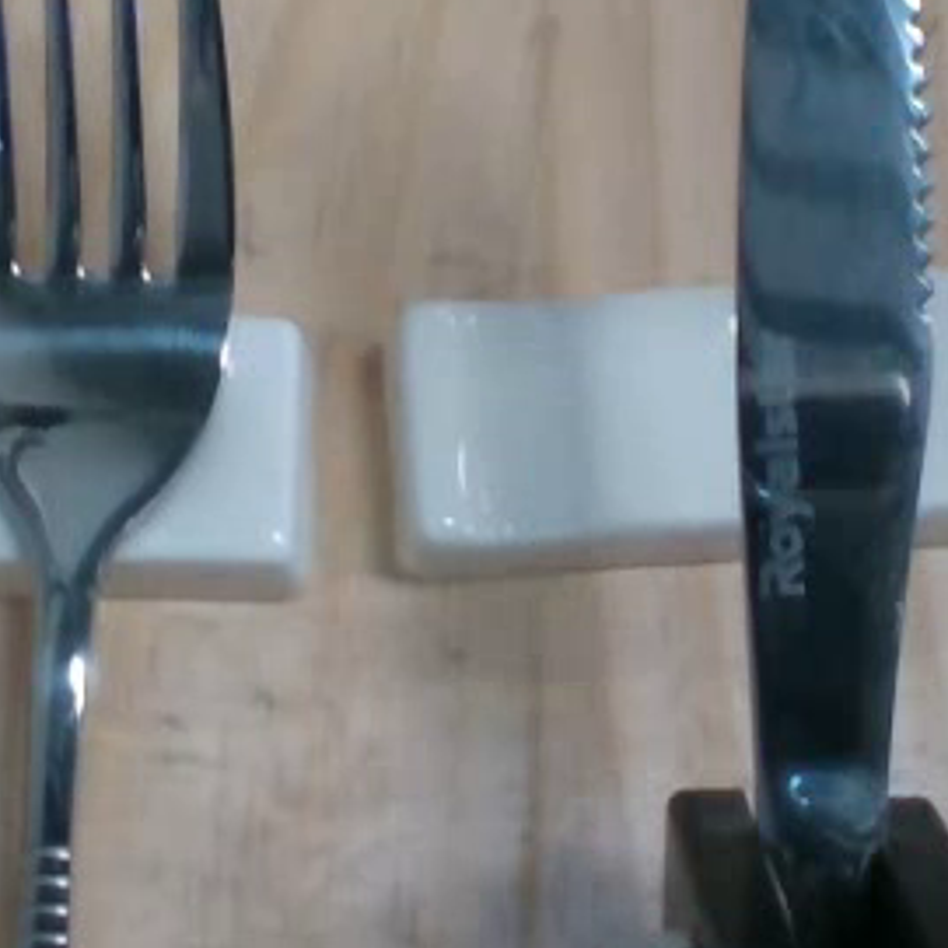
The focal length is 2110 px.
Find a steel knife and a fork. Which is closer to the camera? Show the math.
Steel knife: at (830, 334), depth ≈ 16.1 cm
Fork: at (78, 362), depth ≈ 24.9 cm
Comparison: 16.1 < 24.9
Closer to the camera: steel knife
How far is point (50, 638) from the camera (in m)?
0.246
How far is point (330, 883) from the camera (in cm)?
25.7
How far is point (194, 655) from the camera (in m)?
0.264
